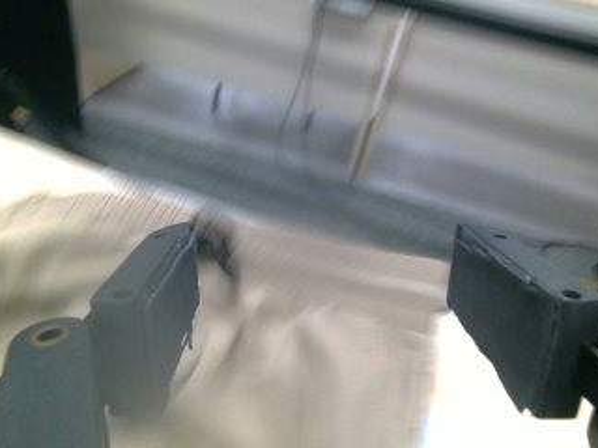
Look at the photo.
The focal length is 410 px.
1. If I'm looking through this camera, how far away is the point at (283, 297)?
1 foot
